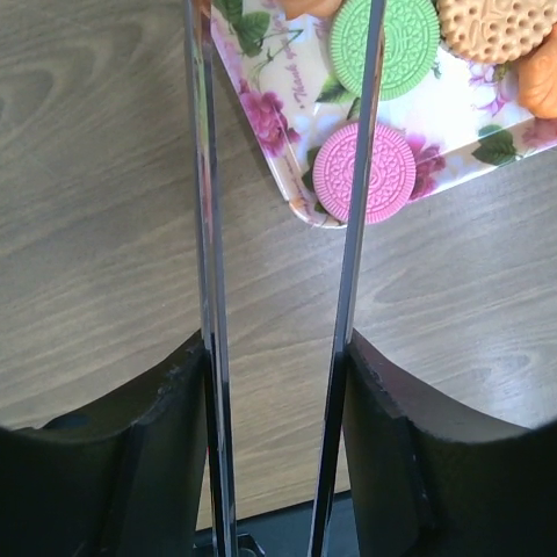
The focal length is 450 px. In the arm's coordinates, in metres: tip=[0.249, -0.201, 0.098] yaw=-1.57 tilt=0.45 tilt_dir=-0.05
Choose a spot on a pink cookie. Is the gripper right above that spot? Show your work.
Pink cookie: at (391, 167)
Going straight down, the gripper lands at: (273, 243)
Gap right in the picture ≈ 0.052 m
Gap up in the picture ≈ 0.041 m
Picture right, in the arm's axes = (cos(yaw), sin(yaw)) = (cos(-1.57), sin(-1.57)) = (0.001, -1.000)
Picture up, in the arm's axes = (-sin(yaw), cos(yaw)) = (1.000, 0.001)
Move = gap right * picture right + gap up * picture up = 0.052 * (0.001, -1.000) + 0.041 * (1.000, 0.001) = (0.041, -0.052) m
New position = tip + move = (0.249, -0.201) + (0.041, -0.052) = (0.290, -0.253) m
Distance to move = sqrt(0.041^2 + (-0.052)^2) = 0.066 m
Lined up (within 0.02 m)? 0.066 >= 0.02, so no
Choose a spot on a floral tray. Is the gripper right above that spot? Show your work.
Floral tray: at (464, 124)
Going straight down, the gripper lands at: (273, 243)
Gap right in the picture ≈ 0.087 m
Gap up in the picture ≈ 0.057 m
Picture right, in the arm's axes = (cos(yaw), sin(yaw)) = (cos(-1.57), sin(-1.57)) = (0.001, -1.000)
Picture up, in the arm's axes = (-sin(yaw), cos(yaw)) = (1.000, 0.001)
Move = gap right * picture right + gap up * picture up = 0.087 * (0.001, -1.000) + 0.057 * (1.000, 0.001) = (0.057, -0.087) m
New position = tip + move = (0.249, -0.201) + (0.057, -0.087) = (0.306, -0.288) m
Distance to move = sqrt(0.057^2 + (-0.087)^2) = 0.104 m
Lined up (within 0.02 m)? 0.104 >= 0.02, so no
